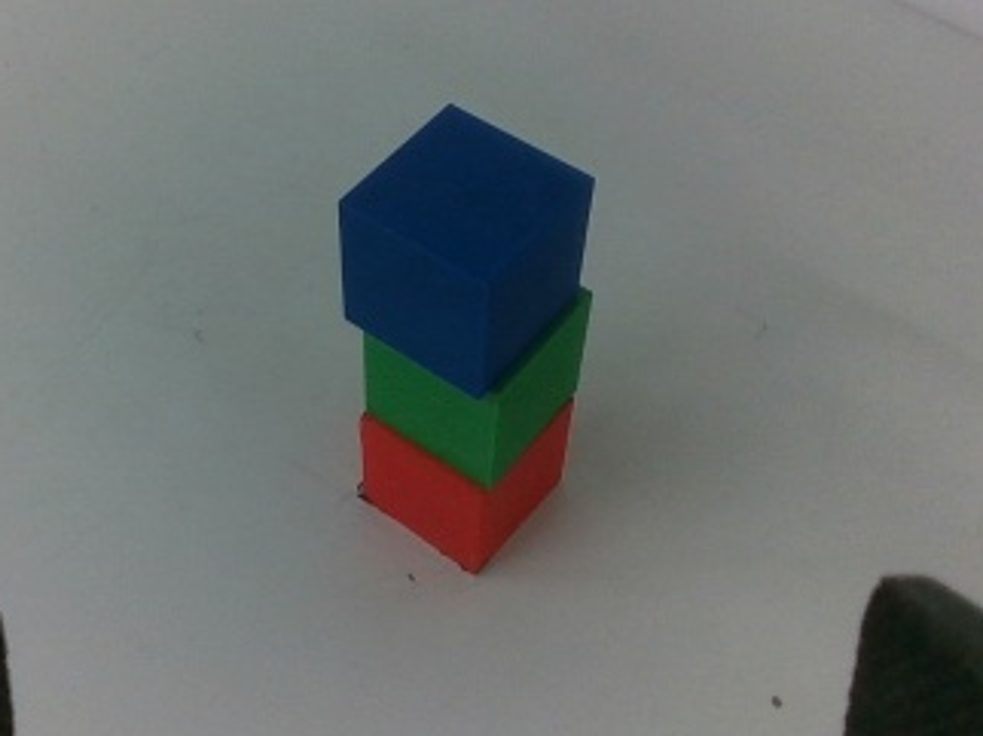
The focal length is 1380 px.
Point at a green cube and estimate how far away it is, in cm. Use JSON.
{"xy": [471, 429], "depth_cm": 40.3}
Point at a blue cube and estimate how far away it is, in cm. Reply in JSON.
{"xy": [465, 212], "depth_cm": 36.0}
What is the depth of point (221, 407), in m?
0.504
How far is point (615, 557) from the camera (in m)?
0.465
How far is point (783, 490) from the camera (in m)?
0.480
